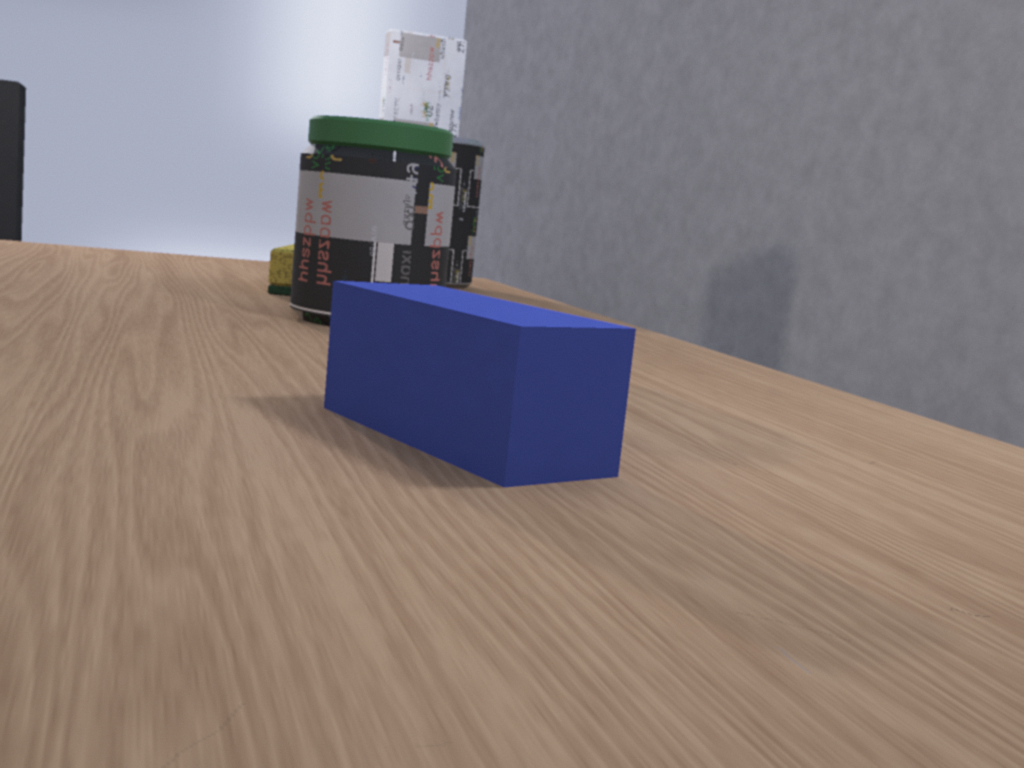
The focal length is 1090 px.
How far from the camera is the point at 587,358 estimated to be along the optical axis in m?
0.29

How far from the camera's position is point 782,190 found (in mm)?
3548

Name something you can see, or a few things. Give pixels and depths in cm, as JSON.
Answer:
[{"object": "jar", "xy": [370, 208], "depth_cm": 55.2}]

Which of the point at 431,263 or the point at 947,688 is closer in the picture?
the point at 947,688

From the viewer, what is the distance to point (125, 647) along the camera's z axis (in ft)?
0.54

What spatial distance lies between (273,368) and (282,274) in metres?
0.29

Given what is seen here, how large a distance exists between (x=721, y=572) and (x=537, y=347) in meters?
0.08

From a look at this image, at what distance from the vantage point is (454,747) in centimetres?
14.4

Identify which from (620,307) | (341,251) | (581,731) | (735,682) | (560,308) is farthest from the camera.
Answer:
(620,307)

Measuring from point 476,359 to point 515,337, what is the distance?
1.8 centimetres

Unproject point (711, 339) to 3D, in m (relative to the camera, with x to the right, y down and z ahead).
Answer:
(0.703, -0.157, 3.846)

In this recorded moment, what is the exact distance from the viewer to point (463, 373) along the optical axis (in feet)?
0.96

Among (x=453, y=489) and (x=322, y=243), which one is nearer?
(x=453, y=489)

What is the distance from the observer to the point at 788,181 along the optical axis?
11.565 ft

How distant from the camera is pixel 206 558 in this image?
0.676 ft

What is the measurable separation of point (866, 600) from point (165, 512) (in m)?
0.15

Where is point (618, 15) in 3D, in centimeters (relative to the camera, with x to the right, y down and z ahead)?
(42.4, -146.9, 435.2)

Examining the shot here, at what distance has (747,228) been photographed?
3.69 m
